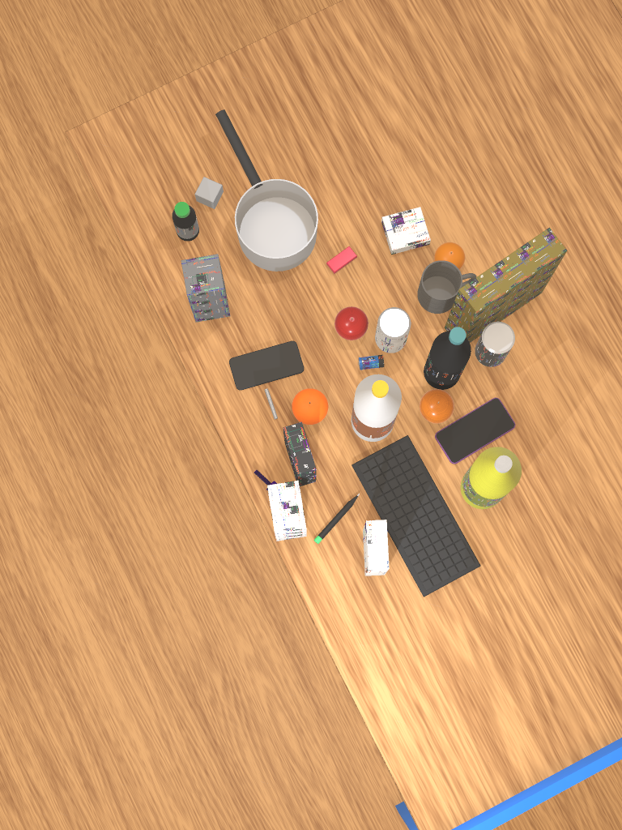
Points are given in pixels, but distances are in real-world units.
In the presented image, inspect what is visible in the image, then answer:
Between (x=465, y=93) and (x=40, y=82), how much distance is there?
1.418 metres

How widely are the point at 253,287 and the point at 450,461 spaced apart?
21.50 inches

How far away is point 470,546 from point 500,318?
468 millimetres

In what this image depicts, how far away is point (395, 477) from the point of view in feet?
8.798

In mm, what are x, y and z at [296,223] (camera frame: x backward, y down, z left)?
(-2796, -403, 32)

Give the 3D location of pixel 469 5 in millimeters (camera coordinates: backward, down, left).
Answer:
(-2896, -892, -345)

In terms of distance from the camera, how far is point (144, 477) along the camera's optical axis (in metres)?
3.514

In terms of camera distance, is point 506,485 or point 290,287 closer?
point 506,485

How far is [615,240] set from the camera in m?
2.793

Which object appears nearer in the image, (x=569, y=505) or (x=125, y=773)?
(x=569, y=505)

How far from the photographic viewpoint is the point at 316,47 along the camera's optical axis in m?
2.877

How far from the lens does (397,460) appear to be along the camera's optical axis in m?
2.688

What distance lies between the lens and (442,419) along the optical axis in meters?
2.670

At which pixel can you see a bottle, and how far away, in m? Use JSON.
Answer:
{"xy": [376, 407], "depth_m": 2.453}

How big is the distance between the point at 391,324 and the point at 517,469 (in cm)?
40.2

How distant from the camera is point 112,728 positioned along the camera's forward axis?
338.9 centimetres

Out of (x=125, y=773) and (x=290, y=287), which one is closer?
(x=290, y=287)

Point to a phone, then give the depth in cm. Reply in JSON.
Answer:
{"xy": [266, 365], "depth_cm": 273.2}

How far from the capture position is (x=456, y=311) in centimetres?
259.2
